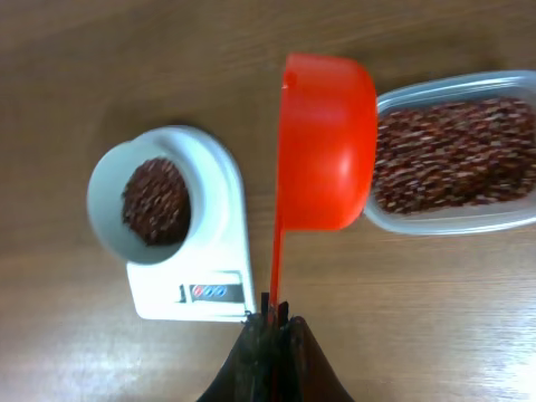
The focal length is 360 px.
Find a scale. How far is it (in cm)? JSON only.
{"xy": [190, 277], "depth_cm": 41.5}
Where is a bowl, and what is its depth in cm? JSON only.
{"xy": [535, 87], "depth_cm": 26.1}
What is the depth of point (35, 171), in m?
0.49
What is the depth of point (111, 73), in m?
0.44
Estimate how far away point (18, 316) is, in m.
0.52
